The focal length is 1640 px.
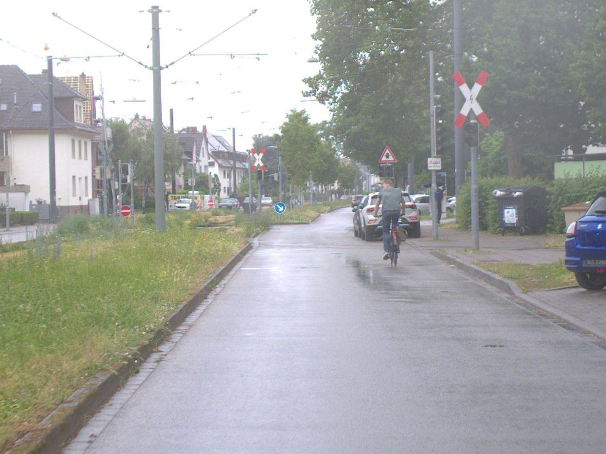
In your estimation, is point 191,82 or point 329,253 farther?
point 191,82

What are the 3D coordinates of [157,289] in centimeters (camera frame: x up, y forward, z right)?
(-76, 2015, -179)

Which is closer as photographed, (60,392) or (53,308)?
(60,392)

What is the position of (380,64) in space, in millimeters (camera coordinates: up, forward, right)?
(7642, 77939, 3689)

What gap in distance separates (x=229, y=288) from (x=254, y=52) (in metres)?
25.2

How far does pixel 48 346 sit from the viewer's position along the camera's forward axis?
41.3 feet

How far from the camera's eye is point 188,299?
2044cm

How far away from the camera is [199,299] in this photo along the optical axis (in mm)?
20989

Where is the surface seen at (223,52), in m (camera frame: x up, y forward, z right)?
(5.26, 49.71, -2.42)

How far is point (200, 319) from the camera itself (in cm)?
1971

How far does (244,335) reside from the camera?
1764 cm

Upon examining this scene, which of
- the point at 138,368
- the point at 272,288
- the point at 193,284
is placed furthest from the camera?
the point at 272,288

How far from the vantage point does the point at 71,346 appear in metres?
13.1

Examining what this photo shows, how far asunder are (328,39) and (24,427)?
67176mm

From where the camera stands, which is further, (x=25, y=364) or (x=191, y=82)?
(x=191, y=82)

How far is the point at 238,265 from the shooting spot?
1234 inches

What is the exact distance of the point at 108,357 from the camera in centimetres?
1320

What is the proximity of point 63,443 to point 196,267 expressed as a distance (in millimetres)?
17525

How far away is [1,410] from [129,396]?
2.41 meters

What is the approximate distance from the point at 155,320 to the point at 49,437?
726cm

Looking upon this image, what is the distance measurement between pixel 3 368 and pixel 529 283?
1407 cm

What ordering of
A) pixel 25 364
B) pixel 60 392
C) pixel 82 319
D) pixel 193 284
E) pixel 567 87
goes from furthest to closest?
pixel 567 87 > pixel 193 284 > pixel 82 319 > pixel 25 364 > pixel 60 392

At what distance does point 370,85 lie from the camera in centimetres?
7720
